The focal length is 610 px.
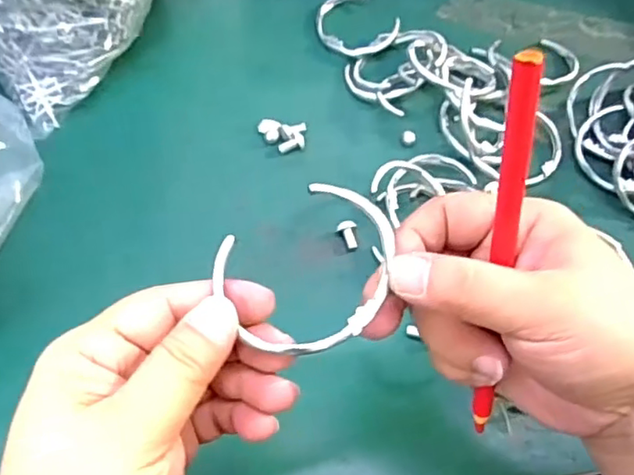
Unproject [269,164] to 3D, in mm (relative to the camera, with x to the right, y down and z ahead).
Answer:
(-32, -49, 415)

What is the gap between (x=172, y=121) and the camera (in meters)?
0.435

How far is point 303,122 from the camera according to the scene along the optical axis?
1.409ft

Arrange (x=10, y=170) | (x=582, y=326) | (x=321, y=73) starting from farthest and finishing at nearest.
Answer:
(x=321, y=73)
(x=10, y=170)
(x=582, y=326)

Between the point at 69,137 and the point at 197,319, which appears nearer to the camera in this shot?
the point at 197,319

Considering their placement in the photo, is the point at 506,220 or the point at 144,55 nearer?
the point at 506,220

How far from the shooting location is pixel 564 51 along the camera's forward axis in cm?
46.7

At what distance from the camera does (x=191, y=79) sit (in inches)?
17.78

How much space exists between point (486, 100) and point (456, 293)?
0.263m

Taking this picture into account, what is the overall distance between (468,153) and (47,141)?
281 millimetres

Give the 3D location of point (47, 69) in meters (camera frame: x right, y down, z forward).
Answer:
(-0.180, -0.112, 0.417)

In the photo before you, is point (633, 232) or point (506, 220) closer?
point (506, 220)

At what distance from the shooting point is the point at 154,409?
0.609 feet

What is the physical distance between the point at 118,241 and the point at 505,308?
26.2 cm

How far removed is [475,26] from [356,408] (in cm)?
30.4

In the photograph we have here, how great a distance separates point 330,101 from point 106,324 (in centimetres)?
27.7

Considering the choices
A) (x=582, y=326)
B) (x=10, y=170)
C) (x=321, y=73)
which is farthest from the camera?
(x=321, y=73)

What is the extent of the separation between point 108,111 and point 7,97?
0.068m

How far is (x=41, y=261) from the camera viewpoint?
0.367 metres

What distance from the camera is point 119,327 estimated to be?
205mm

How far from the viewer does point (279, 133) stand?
16.56 inches

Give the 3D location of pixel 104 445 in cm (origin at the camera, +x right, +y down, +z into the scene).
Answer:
(-6.4, 6.2, 17.9)

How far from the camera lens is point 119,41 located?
1.406 ft
